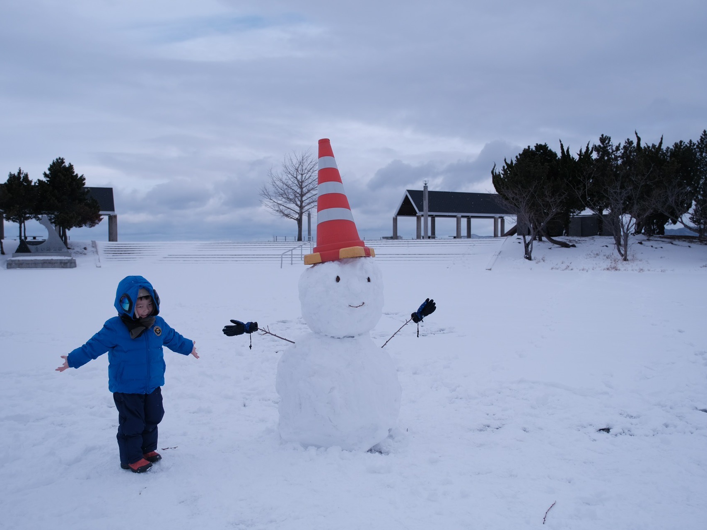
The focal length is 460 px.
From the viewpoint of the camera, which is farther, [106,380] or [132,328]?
[106,380]

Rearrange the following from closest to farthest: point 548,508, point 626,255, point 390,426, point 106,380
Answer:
1. point 548,508
2. point 390,426
3. point 106,380
4. point 626,255

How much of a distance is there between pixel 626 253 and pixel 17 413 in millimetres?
21342

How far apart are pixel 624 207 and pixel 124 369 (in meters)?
22.5

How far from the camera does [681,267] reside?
17.8 meters

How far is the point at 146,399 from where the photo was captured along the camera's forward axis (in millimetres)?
3502

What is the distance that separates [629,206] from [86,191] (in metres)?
29.9

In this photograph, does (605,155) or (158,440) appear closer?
(158,440)

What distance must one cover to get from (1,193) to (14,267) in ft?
22.5

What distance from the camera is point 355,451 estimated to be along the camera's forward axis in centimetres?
370

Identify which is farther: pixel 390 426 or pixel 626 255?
pixel 626 255

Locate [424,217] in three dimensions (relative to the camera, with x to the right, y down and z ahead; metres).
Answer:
(4.93, -3.31, 31.96)

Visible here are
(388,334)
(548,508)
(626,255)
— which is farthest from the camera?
(626,255)

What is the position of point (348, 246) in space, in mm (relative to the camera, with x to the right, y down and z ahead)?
(-38, -151, 3883)

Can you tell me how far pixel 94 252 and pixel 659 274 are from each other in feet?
92.5

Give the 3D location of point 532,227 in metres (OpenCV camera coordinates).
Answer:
(8.38, -1.77, 21.64)

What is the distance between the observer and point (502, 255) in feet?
73.2

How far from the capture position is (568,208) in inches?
920

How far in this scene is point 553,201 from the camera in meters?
21.2

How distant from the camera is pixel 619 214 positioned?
19831 mm

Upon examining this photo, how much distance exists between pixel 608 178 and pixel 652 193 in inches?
74.5

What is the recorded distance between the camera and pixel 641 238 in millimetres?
23712

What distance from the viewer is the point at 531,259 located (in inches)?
834
